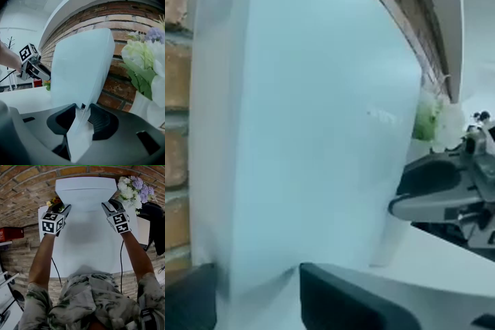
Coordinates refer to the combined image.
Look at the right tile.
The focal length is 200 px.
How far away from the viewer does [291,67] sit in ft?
0.260

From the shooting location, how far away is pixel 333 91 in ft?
0.339

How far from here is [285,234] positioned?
9.9cm

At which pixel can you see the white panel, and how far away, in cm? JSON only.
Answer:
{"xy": [297, 110], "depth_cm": 8.8}

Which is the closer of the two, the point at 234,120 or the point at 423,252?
the point at 234,120

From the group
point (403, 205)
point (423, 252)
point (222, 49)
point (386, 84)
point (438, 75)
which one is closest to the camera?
point (222, 49)

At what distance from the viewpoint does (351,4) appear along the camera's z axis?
103mm

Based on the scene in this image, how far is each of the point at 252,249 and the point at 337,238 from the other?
6.3cm

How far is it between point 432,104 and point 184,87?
320 millimetres

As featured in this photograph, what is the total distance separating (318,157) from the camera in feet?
0.341

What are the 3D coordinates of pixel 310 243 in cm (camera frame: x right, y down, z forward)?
(-1.0, 4.5, 11.4)

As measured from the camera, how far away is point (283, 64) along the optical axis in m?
0.076

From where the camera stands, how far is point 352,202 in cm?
13.9

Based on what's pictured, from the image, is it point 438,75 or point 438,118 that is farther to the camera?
point 438,75

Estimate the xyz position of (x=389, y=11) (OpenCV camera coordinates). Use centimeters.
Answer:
(15.1, -32.8, 40.8)

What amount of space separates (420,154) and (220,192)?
0.329 metres

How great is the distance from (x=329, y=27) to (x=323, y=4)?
1.1cm

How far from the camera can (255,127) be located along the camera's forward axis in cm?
7.4
